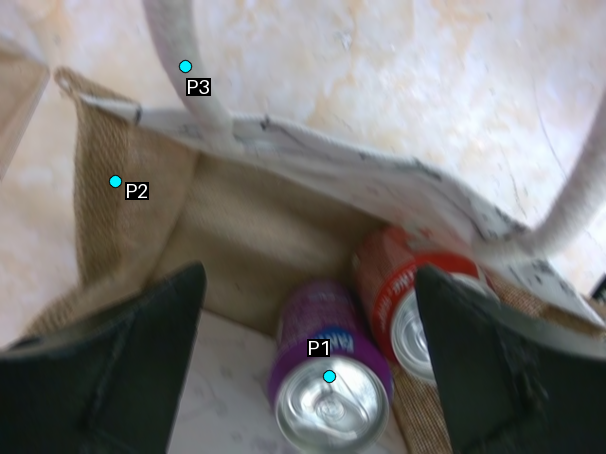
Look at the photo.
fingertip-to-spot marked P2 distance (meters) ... 0.08
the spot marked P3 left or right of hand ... left
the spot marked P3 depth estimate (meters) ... 0.08
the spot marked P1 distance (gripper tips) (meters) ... 0.06
